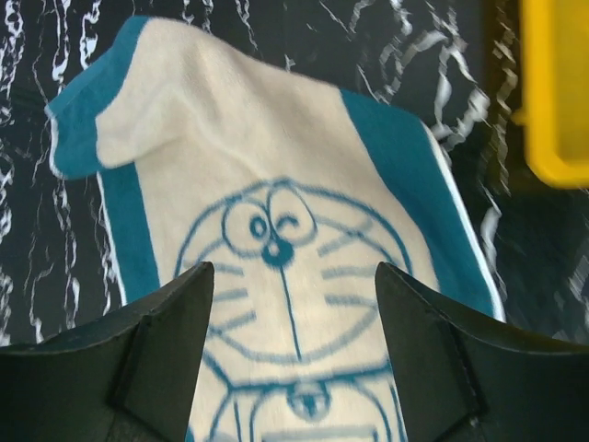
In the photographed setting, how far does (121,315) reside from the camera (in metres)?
0.091

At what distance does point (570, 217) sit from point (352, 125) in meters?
0.175

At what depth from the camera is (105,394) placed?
66mm

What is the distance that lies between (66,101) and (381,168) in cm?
33.5

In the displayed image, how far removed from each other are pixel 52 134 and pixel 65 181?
5.1 cm

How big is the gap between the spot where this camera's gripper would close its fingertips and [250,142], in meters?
0.170

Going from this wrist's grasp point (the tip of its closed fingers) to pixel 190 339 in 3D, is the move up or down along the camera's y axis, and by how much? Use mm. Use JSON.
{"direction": "down", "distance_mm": 18}

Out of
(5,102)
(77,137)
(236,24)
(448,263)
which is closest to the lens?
(448,263)

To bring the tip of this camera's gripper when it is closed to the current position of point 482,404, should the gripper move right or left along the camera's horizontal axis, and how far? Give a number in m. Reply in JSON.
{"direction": "right", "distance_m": 0.035}

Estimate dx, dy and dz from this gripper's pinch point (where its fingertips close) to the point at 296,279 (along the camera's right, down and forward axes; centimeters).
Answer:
(0.0, 2.8, 16.7)

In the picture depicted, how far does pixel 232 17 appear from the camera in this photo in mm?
329

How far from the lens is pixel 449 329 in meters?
0.081

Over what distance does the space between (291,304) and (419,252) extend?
0.119 metres

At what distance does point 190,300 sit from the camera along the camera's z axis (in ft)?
0.382

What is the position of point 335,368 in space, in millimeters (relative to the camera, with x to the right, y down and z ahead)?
(32, 124, 310)

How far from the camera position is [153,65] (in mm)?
308

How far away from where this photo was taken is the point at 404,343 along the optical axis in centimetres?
11.1

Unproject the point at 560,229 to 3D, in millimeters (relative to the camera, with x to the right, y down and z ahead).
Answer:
(192, 4, 262)

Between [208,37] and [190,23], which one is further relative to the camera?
[190,23]

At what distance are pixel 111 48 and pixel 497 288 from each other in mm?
413

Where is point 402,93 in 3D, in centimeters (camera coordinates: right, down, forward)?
(8.4, -10.6, 29.0)

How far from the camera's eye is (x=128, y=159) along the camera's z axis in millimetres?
331

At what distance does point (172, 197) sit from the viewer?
1.141 ft

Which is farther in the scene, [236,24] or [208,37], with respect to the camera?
[236,24]

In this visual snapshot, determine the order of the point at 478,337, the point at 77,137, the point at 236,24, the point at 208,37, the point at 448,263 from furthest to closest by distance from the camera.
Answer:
the point at 77,137 → the point at 236,24 → the point at 208,37 → the point at 448,263 → the point at 478,337

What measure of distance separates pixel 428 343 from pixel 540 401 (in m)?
0.037
